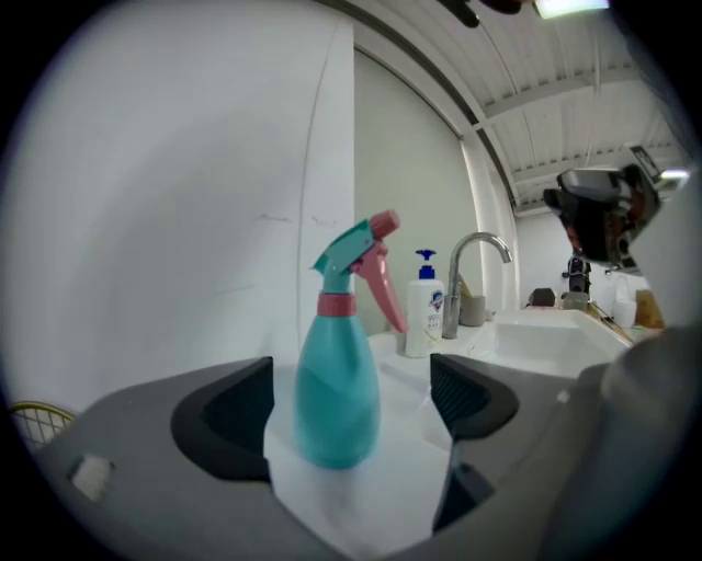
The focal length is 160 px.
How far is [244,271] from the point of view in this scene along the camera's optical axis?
0.200m

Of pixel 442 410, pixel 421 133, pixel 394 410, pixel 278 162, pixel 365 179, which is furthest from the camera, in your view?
pixel 421 133

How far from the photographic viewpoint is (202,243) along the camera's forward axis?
166mm

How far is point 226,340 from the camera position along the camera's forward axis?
0.606 ft

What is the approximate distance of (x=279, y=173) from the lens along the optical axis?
0.220 metres

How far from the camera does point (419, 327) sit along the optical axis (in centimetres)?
28.7

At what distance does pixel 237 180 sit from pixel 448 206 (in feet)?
3.600

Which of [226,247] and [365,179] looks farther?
[365,179]

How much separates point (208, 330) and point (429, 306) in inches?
13.75

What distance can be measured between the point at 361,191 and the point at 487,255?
145.0 cm

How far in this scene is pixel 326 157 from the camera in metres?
0.264

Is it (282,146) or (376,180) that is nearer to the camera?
(282,146)

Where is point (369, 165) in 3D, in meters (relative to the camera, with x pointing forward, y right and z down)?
(0.522, 0.058, -0.404)

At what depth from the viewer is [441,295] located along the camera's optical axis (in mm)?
295

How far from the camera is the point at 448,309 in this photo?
38.1 cm

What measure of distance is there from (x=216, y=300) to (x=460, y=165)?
1.911 meters

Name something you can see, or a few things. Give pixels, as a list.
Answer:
- spray bottle (338, 385)

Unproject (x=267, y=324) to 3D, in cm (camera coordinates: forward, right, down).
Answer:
(21.7, -12.3, 6.6)
